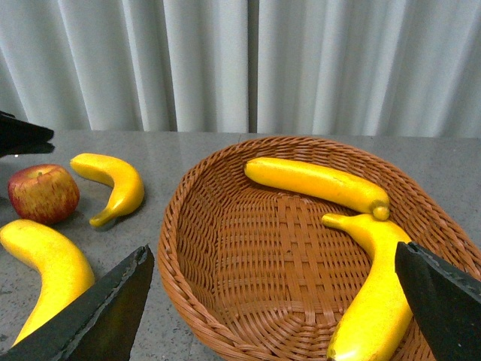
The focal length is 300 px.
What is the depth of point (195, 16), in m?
0.551
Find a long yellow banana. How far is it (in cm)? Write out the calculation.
Location: (348, 189)
Endpoints: (248, 161), (389, 204)
Span in the image = √((389 - 248)² + (204 - 161)²) = 147 px
Real span ≈ 17.8 cm
Distance = focal length · real span / span in the image = 300 · 17.8 / 147 = 36.3 cm
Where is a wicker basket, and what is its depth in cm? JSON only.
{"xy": [263, 281], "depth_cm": 27.3}
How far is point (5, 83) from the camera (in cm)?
64.4
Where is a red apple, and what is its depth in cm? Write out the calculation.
Location: (43, 195)
Endpoints: (34, 165), (53, 223)
Span in the image = √((53 - 34)² + (223 - 165)²) = 61 px
Real span ≈ 7.2 cm
Distance = focal length · real span / span in the image = 300 · 7.2 / 61 = 35.4 cm
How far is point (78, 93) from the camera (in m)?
0.665
